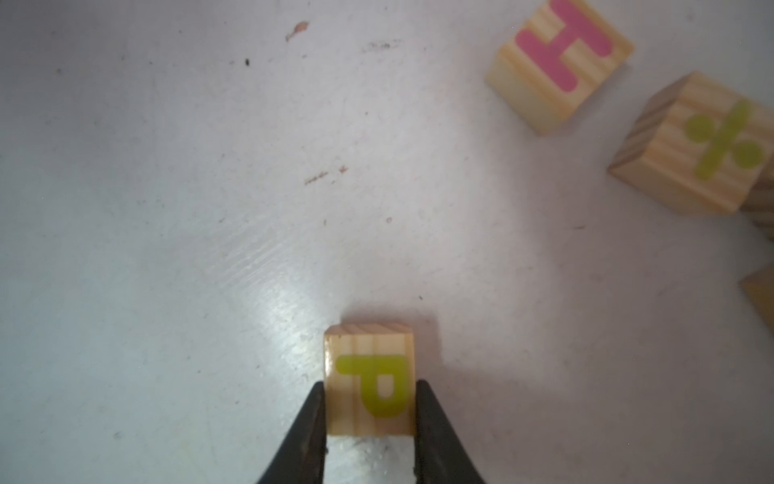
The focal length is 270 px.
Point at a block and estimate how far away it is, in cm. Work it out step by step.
Location: (565, 51)
Edges: (522, 27), (590, 94)
Apparent span = sqrt((590 - 522)**2 + (94 - 27)**2) = 95 px
Real span ~ 3.0 cm
Distance = focal length * real span / apparent span = 270 * 3.0 / 95 = 8.5 cm
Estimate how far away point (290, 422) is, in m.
0.107
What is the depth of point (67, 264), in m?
0.118
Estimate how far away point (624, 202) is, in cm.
9.8
